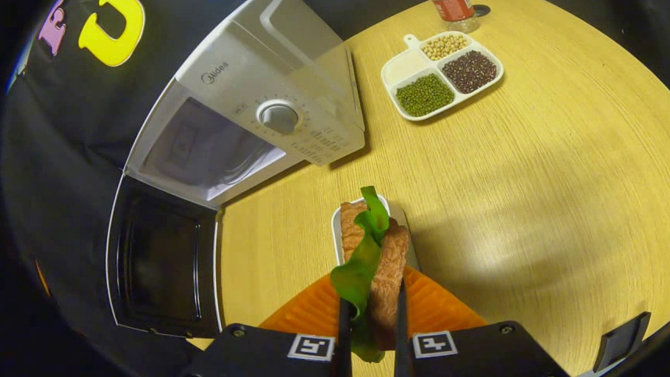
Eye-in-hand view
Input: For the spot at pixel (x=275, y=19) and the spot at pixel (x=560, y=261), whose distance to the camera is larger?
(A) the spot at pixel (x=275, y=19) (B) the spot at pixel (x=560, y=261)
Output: A
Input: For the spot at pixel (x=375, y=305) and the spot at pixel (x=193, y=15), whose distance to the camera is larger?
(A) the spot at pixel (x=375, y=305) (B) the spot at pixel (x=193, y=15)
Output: B
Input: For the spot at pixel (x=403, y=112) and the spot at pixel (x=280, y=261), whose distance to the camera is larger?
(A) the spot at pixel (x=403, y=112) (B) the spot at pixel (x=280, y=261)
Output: B
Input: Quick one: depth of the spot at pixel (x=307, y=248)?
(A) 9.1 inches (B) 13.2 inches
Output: B
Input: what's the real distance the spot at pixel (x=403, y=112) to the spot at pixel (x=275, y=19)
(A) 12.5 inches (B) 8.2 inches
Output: B
